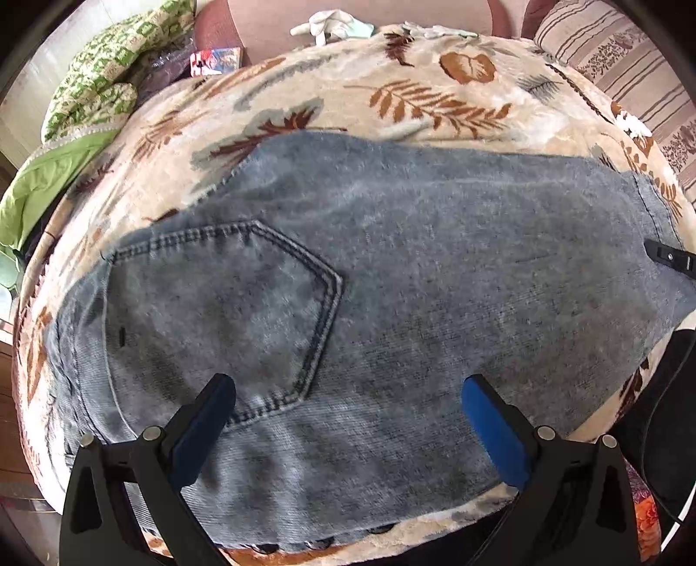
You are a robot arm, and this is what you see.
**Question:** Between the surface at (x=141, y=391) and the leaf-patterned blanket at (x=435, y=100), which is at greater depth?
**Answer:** the leaf-patterned blanket at (x=435, y=100)

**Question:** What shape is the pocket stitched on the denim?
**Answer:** It is a five-sided shape with a pointed end.

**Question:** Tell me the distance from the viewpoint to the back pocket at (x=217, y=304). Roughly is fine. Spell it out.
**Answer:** one hundred twenty millimetres

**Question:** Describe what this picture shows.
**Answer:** A grey denim garment lies spread out on a cream blanket with a brown and grey leaf pattern, with two dark gripper fingers with blue pads in front of it and a striped cushion and green fabric around the edges.

